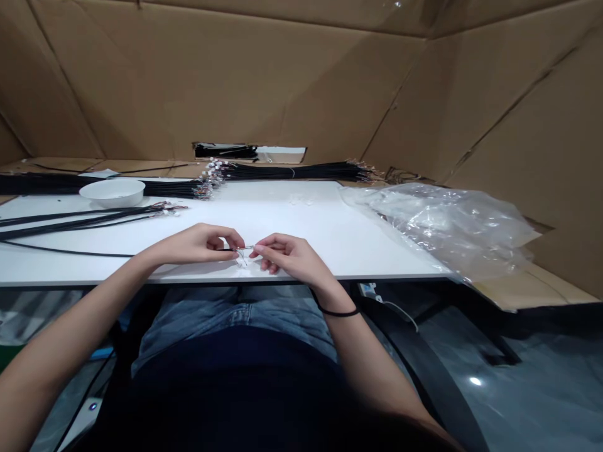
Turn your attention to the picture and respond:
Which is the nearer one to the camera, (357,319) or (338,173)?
(357,319)

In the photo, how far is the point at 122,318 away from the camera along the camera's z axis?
0.405 m

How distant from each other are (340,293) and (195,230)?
0.695 feet

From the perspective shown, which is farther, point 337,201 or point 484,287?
point 337,201

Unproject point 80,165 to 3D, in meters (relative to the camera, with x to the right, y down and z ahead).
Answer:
(-0.639, -0.237, 0.440)

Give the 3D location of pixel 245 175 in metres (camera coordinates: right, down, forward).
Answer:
(-0.163, -0.198, 0.562)

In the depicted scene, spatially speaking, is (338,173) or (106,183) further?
(338,173)

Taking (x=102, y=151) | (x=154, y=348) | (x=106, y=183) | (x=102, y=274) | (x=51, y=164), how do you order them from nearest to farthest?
(x=102, y=274) < (x=154, y=348) < (x=106, y=183) < (x=51, y=164) < (x=102, y=151)

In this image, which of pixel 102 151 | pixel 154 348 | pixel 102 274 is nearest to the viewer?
pixel 102 274

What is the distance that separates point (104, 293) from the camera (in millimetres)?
176

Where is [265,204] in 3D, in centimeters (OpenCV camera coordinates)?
(-8.9, -7.0, 47.5)

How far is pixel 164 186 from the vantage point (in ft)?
1.353

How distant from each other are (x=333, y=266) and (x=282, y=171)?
1.378 feet

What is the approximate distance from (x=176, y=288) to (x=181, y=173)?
1.456ft

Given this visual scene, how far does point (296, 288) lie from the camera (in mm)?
420

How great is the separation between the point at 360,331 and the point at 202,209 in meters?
0.384

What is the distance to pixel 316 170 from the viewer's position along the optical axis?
2.302ft

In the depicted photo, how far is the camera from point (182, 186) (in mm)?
428

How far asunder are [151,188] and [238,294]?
0.384m

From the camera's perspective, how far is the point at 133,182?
35.4cm

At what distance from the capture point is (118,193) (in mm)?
318

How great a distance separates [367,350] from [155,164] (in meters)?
0.780

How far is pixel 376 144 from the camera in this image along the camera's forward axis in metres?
0.784
